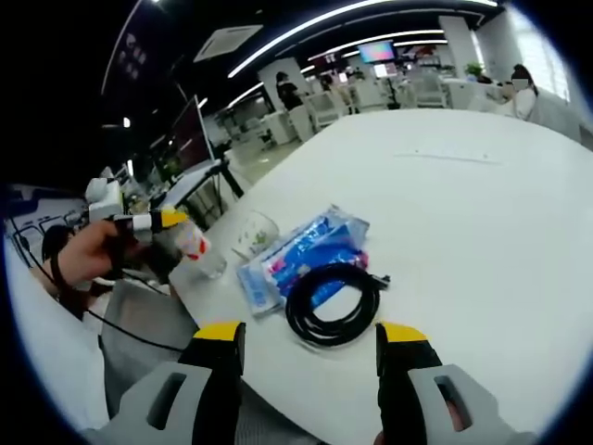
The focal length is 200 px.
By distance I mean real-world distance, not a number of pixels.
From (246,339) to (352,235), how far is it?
21.3cm

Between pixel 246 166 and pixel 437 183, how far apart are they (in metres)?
4.217

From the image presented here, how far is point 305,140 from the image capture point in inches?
135.48

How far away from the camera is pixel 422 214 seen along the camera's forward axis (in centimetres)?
28.2

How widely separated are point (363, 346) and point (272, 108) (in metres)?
5.499

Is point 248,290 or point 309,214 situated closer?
point 248,290

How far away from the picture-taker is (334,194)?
42.7cm

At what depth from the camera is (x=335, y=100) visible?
2422mm

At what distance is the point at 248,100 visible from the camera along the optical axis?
4.257m

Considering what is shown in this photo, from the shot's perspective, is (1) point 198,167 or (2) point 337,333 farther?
(1) point 198,167

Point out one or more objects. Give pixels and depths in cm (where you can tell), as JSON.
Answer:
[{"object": "coiled black cable", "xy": [334, 304]}, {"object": "packet", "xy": [306, 250], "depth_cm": 27.5}, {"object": "bottle", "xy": [196, 246], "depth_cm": 32.6}]

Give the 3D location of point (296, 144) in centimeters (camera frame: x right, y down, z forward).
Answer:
(-15.8, -175.9, 370.1)

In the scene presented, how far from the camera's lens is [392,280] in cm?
22.9

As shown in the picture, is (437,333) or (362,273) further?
(362,273)

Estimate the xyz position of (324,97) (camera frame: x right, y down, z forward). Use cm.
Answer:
(30.5, -204.2, 249.8)

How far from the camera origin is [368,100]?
141.15 inches

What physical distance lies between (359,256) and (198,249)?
283 millimetres

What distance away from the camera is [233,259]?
1.303ft
